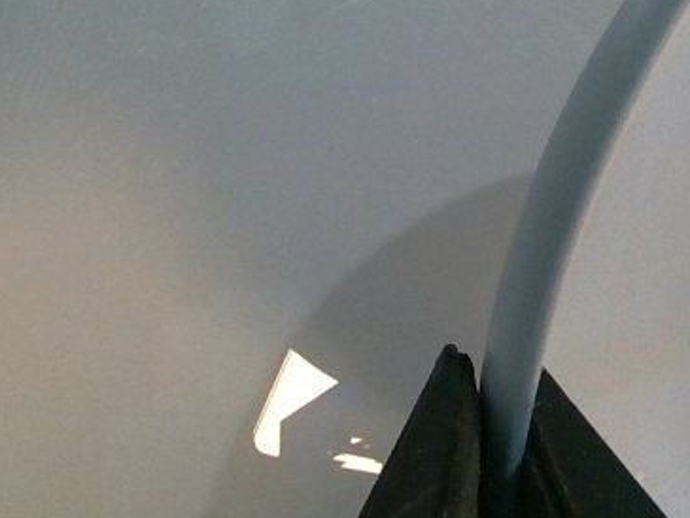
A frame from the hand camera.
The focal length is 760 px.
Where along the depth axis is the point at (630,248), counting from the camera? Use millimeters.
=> 116 millimeters.
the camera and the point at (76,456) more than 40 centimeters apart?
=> Nope.
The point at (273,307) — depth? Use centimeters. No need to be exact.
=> 21 centimeters.
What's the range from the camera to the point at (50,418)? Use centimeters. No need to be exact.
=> 20 centimeters.
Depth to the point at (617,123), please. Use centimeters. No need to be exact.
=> 8 centimeters.
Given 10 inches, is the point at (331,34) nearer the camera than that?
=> Yep.
